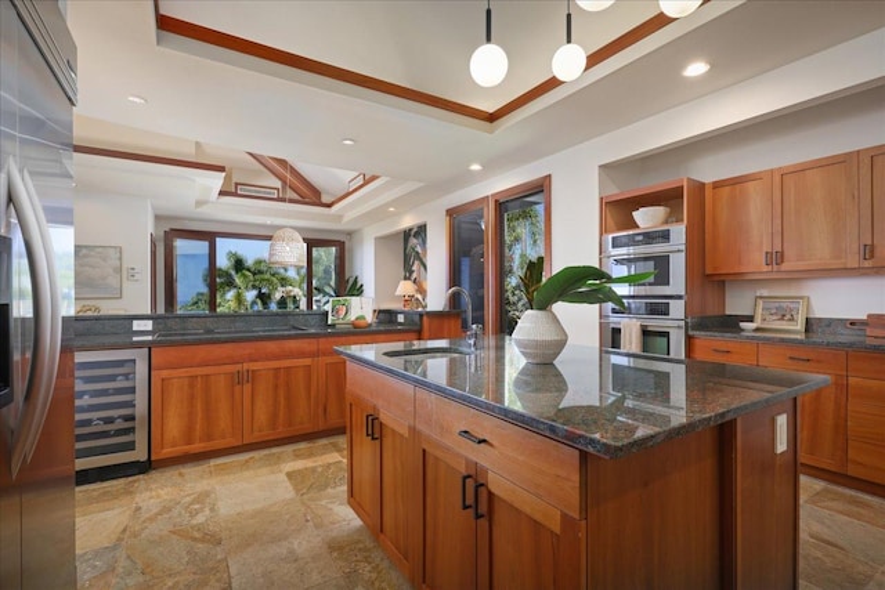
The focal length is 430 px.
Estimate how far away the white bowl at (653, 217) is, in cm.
333.6
